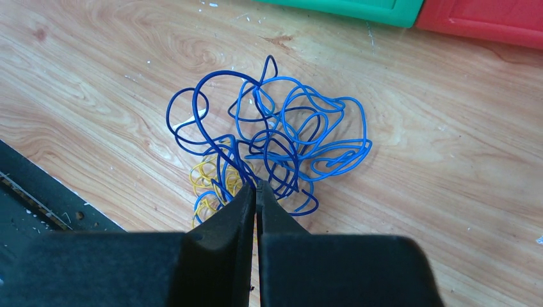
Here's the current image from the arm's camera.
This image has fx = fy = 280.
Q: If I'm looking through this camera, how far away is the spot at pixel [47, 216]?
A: I'd say 27 centimetres.
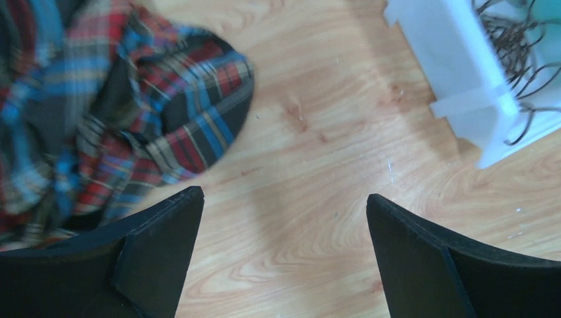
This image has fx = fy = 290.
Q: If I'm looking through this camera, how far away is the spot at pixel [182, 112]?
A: I'd say 23 centimetres.
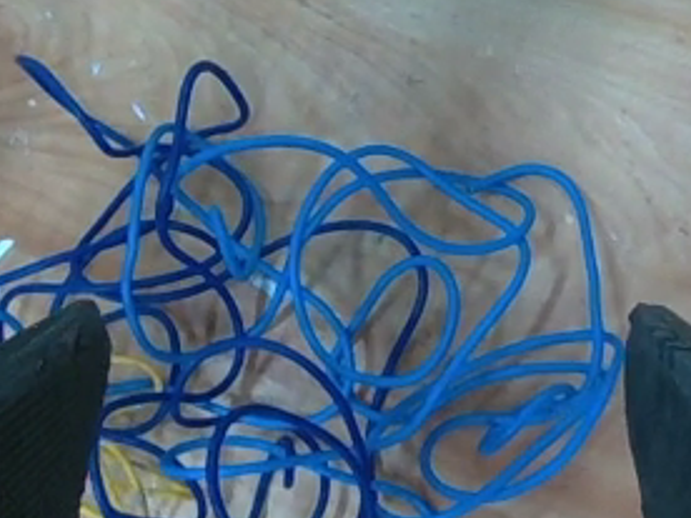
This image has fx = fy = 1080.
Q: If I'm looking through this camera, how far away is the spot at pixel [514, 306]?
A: I'd say 21 centimetres.
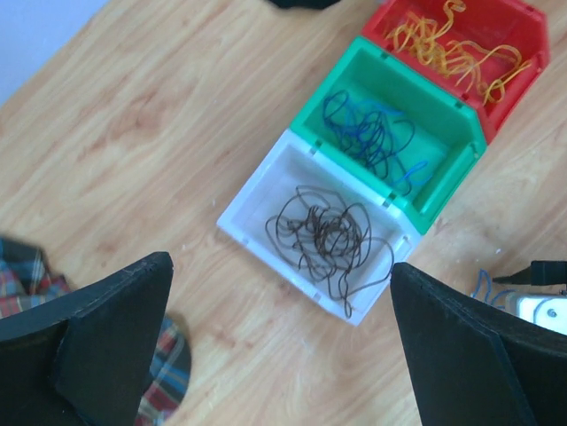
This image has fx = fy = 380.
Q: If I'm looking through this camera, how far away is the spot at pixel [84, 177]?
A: I'd say 48 centimetres.
